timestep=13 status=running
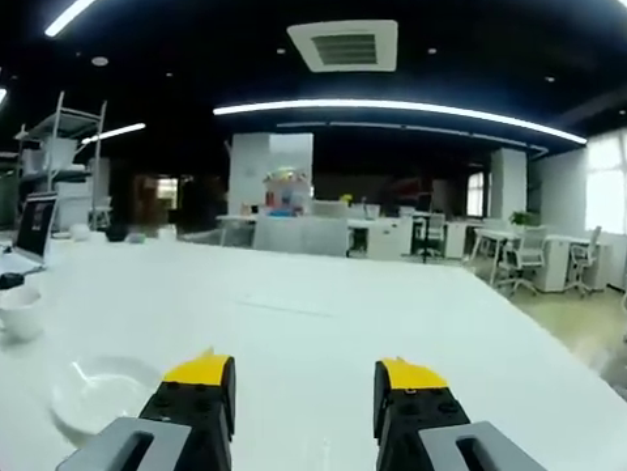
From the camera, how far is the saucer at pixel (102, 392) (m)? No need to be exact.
approx. 0.2 m
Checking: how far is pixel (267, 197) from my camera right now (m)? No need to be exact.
approx. 4.4 m
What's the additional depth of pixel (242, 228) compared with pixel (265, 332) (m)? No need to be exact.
approx. 4.0 m
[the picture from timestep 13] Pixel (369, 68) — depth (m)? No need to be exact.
approx. 2.6 m
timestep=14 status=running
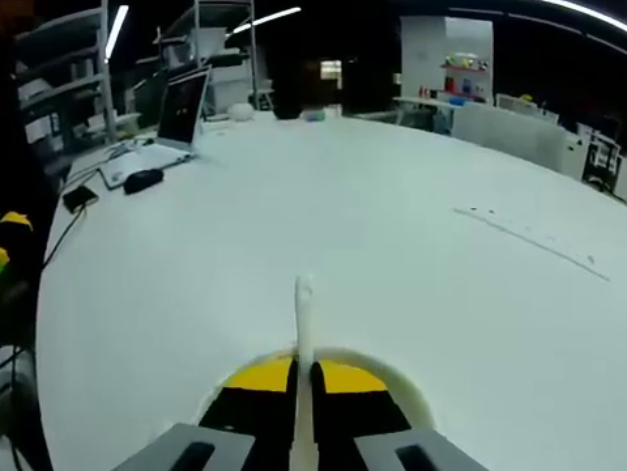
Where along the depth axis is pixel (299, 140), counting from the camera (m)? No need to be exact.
approx. 0.8 m
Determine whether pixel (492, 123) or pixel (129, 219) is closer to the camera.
pixel (129, 219)
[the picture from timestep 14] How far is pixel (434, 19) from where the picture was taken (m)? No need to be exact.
approx. 3.8 m
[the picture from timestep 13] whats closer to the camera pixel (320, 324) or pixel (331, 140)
pixel (320, 324)
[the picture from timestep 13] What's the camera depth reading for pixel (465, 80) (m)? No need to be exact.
approx. 2.6 m
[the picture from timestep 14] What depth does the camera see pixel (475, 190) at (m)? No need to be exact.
approx. 0.5 m
